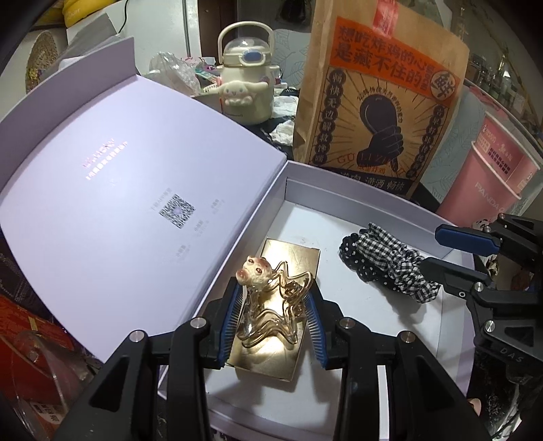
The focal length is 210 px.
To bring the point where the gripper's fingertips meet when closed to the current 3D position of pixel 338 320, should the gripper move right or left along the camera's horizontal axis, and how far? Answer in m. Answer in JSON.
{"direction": "right", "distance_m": 0.029}

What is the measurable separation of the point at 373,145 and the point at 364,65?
82 millimetres

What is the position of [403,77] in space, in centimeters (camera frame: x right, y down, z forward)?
(11.3, -13.0, 11.4)

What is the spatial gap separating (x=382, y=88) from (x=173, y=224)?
198mm

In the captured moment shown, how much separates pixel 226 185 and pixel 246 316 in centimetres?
9.5

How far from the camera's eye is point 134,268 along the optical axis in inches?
4.11

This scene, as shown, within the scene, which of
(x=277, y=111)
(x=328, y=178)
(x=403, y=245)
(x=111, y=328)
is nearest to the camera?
(x=111, y=328)

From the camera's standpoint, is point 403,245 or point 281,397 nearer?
point 281,397

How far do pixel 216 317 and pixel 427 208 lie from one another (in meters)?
0.317

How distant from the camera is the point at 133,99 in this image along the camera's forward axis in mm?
145

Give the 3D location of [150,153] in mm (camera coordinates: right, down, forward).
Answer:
(-93, -59, 135)

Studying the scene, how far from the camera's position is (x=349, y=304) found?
17.1 centimetres

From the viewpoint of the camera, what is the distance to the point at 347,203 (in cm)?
20.5

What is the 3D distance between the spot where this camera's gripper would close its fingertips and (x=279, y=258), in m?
0.027

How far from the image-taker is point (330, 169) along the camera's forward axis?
20.4 centimetres

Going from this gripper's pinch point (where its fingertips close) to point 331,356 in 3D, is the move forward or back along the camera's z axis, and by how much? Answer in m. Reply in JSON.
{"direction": "back", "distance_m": 0.067}

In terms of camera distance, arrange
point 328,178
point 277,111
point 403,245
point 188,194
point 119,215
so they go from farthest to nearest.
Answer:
point 277,111 → point 328,178 → point 403,245 → point 188,194 → point 119,215

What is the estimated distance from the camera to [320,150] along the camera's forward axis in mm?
186

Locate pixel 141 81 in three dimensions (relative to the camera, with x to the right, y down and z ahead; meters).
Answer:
(-0.147, -0.169, 0.157)

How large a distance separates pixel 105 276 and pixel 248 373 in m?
0.125

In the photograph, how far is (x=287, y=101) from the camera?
0.394m

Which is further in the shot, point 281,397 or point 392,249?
point 392,249

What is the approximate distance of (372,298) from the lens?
0.173m

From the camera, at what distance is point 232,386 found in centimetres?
12.9

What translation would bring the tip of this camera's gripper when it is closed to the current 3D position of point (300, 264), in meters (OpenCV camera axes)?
(0.022, -0.009, 0.020)

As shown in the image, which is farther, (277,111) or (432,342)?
(277,111)

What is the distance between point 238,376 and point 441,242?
19.6 cm
